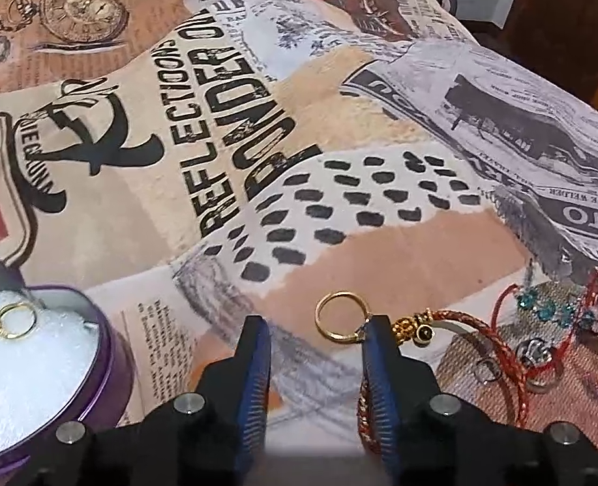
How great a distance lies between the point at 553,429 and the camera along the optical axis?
0.064 m

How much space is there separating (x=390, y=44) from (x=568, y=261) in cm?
27.4

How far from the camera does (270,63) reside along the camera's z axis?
28.0cm

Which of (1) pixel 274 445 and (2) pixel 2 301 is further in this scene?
(2) pixel 2 301

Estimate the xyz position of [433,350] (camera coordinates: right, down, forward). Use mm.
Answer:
(46, 38, 130)

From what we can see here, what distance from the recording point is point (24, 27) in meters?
0.350

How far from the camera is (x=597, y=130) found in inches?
10.99

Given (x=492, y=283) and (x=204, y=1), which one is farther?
(x=204, y=1)

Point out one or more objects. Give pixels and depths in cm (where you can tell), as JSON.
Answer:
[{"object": "loose gold ring", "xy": [342, 317]}, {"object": "purple heart-shaped tin", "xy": [104, 369], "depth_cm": 12.7}, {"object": "red braided bracelet", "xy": [456, 330]}, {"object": "printed collage bedspread", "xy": [293, 134], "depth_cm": 20.1}]

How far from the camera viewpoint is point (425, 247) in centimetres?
15.6

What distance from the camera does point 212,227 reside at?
0.618ft

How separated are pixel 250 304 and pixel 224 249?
1.68 inches

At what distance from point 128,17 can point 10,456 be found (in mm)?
534

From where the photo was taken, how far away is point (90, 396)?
0.394 feet

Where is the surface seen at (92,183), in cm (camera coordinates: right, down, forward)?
(-11.5, -3.2, 20.0)

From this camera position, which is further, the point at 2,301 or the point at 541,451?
the point at 2,301

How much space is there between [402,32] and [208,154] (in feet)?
1.218

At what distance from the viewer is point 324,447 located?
10.9 centimetres
